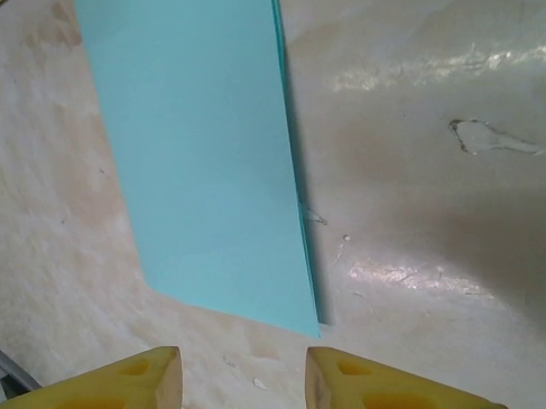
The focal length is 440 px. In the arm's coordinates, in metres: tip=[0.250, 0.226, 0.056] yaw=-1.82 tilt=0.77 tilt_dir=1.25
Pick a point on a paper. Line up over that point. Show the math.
Paper: at (177, 14)
Spot straight below the gripper: (358, 281)
Gap right in the picture ≈ -0.070 m
Gap up in the picture ≈ 0.070 m
Picture right, in the arm's axes = (cos(yaw), sin(yaw)) = (cos(-1.82), sin(-1.82)) = (-0.247, -0.969)
Picture up, in the arm's axes = (-sin(yaw), cos(yaw)) = (0.969, -0.247)
Move = gap right × picture right + gap up × picture up = -0.070 × (-0.247, -0.969) + 0.070 × (0.969, -0.247) = (0.085, 0.051) m
New position = tip + move = (0.250, 0.226) + (0.085, 0.051) = (0.335, 0.277) m
Distance to move = √(0.085² + 0.051²) = 0.099 m
Already lined up (within 0.02 m)? 0.099 ≥ 0.02, so no
